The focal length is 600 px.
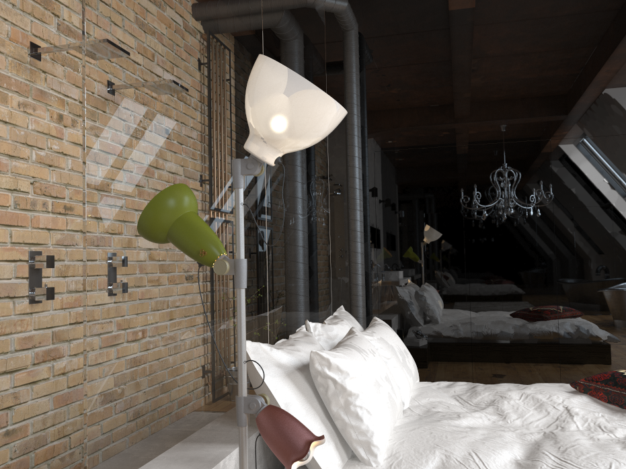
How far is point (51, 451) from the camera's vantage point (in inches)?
113

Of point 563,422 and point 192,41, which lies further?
point 563,422

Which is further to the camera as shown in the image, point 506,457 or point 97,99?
point 506,457

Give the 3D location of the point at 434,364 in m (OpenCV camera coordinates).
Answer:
(1.00, 1.06, 4.87)

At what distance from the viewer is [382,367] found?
2333 mm

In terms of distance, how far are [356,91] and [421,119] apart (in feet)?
1.96

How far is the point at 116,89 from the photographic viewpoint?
1.63 meters

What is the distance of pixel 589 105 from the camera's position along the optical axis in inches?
184

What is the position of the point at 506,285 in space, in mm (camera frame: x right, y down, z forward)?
(1547, 406, 4761)

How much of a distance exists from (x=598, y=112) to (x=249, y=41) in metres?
3.18

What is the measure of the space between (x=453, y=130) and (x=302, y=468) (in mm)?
3511

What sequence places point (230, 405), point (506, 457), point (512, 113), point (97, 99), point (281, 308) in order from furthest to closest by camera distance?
point (512, 113), point (281, 308), point (230, 405), point (506, 457), point (97, 99)

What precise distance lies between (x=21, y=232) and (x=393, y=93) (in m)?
3.29

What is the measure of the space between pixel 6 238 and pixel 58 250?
1.16ft

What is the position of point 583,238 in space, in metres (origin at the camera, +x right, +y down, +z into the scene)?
(2.11, 0.03, 4.64)

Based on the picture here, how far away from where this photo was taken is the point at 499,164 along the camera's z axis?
15.8 ft

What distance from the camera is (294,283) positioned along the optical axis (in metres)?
3.29

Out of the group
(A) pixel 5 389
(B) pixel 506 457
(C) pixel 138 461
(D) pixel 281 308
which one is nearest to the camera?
(C) pixel 138 461

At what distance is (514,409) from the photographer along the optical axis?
2.64 metres

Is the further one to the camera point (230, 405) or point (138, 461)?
point (230, 405)

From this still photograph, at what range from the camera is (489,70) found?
16.0 feet

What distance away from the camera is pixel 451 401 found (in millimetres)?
2811

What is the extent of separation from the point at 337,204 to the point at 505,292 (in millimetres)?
1551
